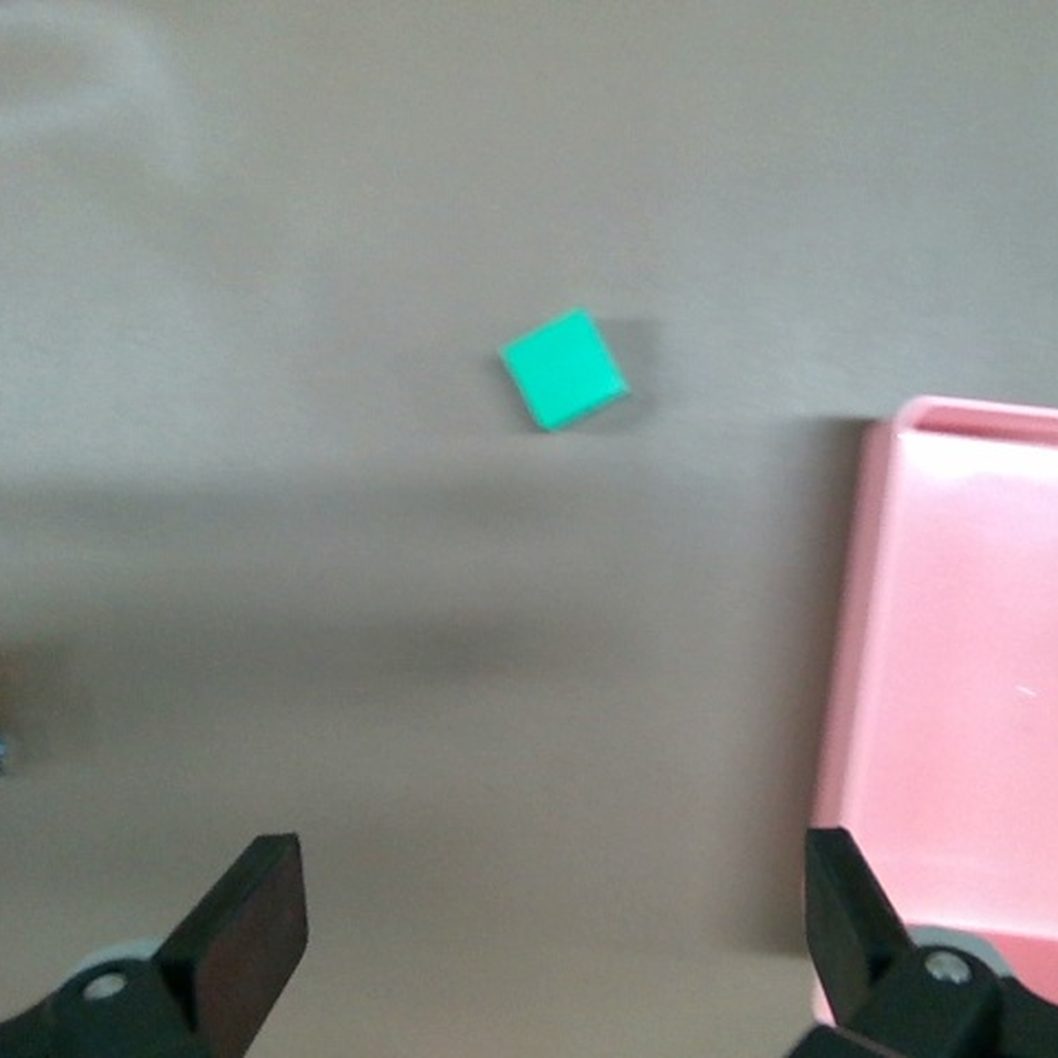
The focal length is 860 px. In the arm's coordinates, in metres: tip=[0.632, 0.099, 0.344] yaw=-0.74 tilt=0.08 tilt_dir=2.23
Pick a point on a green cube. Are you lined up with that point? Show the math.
Green cube: pixel (565, 366)
Going straight down, the gripper lands at: (635, 573)
Gap right in the picture ≈ -0.033 m
Gap up in the picture ≈ 0.116 m
Picture right, in the arm's axes = (cos(yaw), sin(yaw)) = (cos(-0.74), sin(-0.74)) = (0.738, -0.674)
Picture up, in the arm's axes = (-sin(yaw), cos(yaw)) = (0.674, 0.738)
Move = gap right × picture right + gap up × picture up = -0.033 × (0.738, -0.674) + 0.116 × (0.674, 0.738) = (0.054, 0.108) m
New position = tip + move = (0.632, 0.099) + (0.054, 0.108) = (0.686, 0.207) m
Distance to move = √(0.054² + 0.108²) = 0.121 m
Lined up (within 0.02 m)? 0.121 ≥ 0.02, so no
